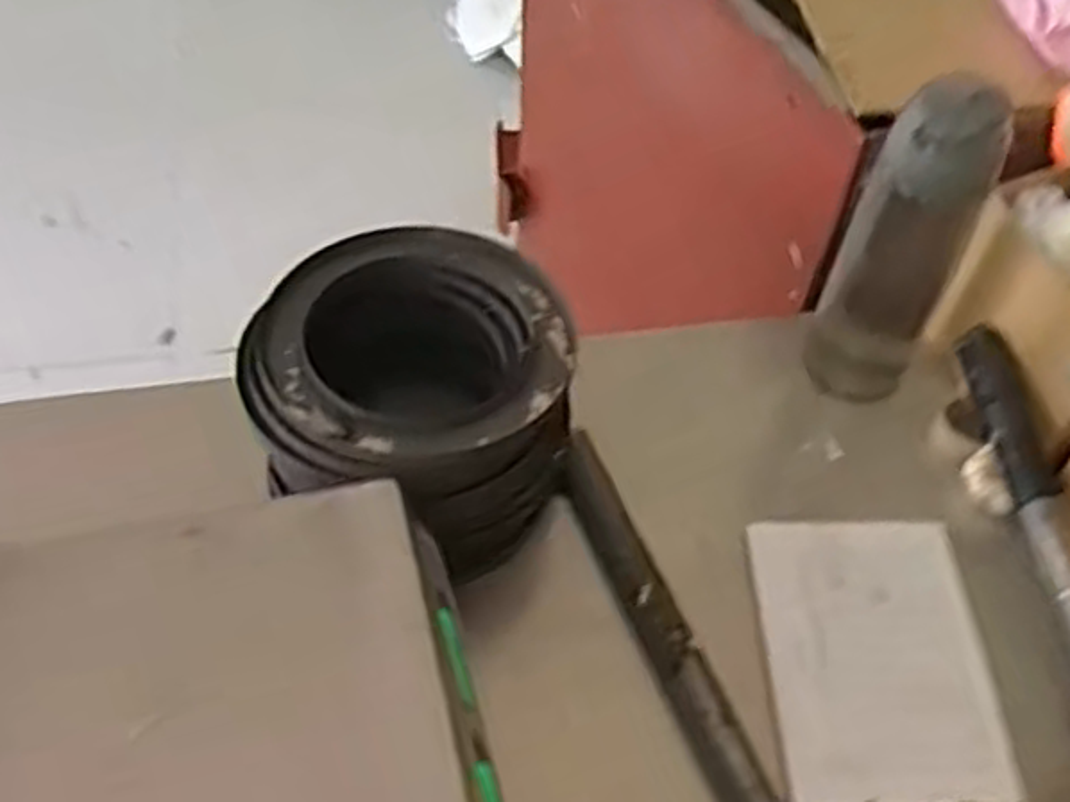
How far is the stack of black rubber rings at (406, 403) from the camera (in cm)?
71.5
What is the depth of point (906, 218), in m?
0.712
